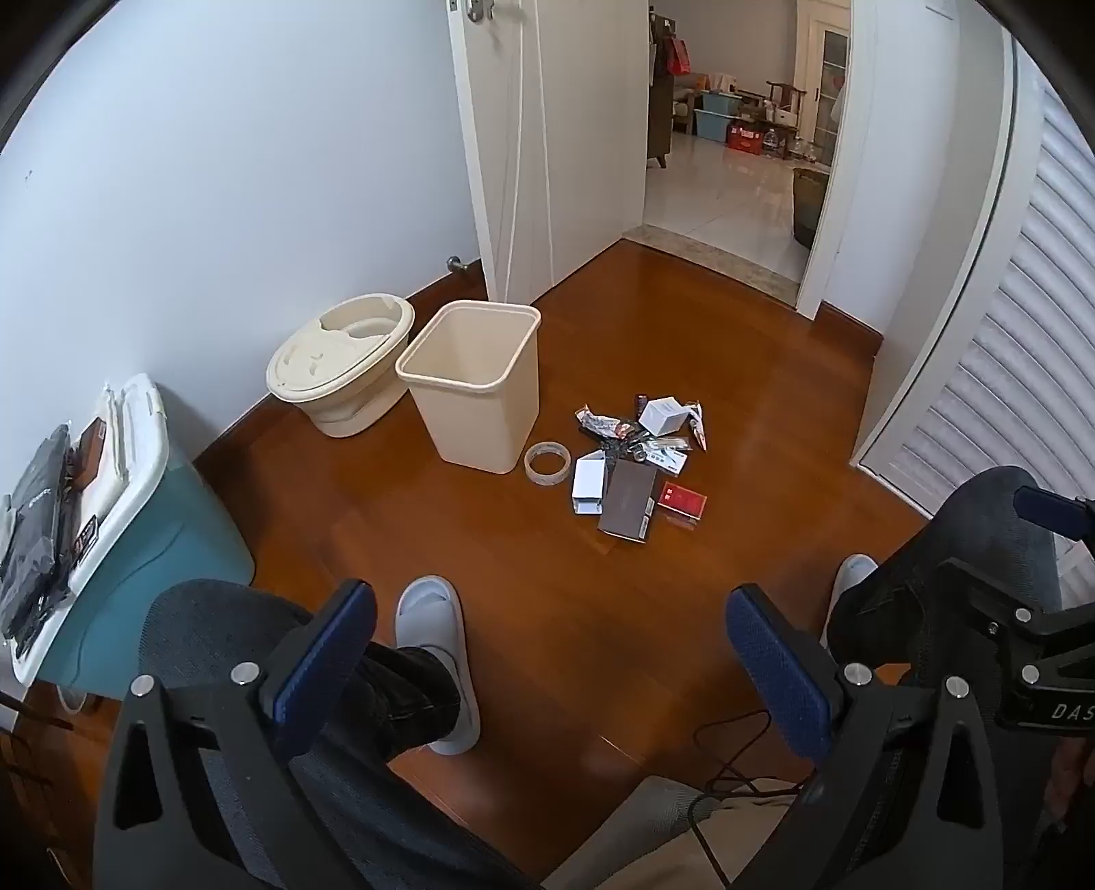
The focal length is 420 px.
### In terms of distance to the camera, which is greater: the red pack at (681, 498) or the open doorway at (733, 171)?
The open doorway

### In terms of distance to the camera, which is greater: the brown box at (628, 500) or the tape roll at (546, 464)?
The tape roll

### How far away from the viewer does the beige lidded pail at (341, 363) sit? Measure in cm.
78.2cm

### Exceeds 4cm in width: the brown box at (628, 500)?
Yep

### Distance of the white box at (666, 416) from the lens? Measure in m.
0.816m

